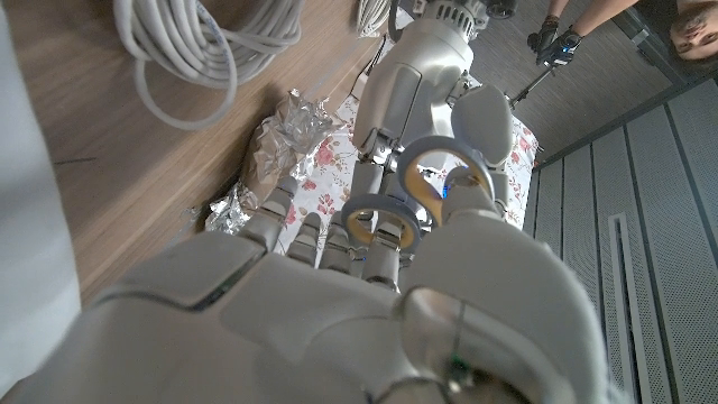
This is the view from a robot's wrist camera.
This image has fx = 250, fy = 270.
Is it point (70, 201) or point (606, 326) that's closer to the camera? point (70, 201)
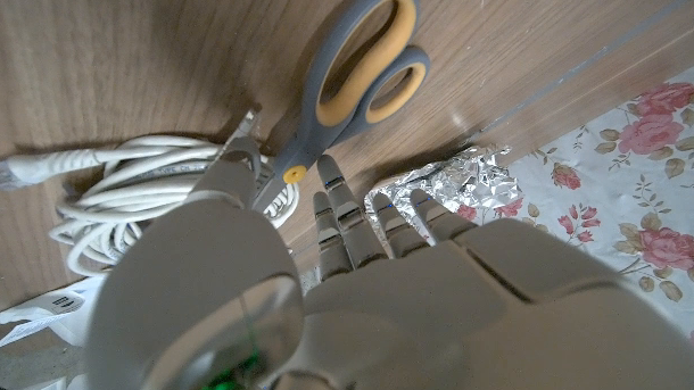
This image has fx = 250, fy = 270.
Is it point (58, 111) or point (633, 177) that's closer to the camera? point (58, 111)
